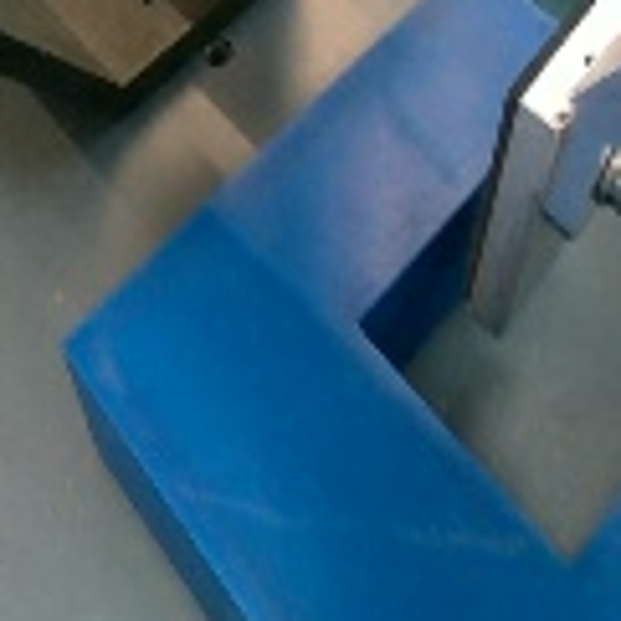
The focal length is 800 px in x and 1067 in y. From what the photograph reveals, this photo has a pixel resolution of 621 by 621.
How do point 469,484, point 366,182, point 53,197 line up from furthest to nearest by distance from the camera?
point 53,197, point 366,182, point 469,484

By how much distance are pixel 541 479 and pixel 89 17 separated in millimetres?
126

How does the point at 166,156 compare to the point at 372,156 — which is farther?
the point at 166,156

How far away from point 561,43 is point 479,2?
0.04m

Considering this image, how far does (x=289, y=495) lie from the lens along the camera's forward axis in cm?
11.3

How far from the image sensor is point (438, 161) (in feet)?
0.45

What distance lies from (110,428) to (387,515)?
43mm

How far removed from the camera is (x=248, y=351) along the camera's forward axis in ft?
0.40

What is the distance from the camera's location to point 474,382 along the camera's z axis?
15.5cm

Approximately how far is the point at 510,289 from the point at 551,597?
4.2 centimetres

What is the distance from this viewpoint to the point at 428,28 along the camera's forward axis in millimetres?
152

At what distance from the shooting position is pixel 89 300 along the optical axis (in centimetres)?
16.1

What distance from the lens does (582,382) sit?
0.510ft

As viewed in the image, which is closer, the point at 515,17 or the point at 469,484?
the point at 469,484

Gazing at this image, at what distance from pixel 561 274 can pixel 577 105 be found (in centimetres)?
6.0

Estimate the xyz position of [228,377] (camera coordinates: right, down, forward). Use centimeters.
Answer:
(-1.2, 0.7, 12.0)

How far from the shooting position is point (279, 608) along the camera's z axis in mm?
106

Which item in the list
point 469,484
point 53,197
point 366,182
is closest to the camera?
point 469,484

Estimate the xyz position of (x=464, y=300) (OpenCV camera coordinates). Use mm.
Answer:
(31, -2, 163)

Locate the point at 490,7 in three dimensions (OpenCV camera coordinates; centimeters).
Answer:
(3.5, -4.4, 15.4)

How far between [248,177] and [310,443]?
39 millimetres

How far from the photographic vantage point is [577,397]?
0.15 meters
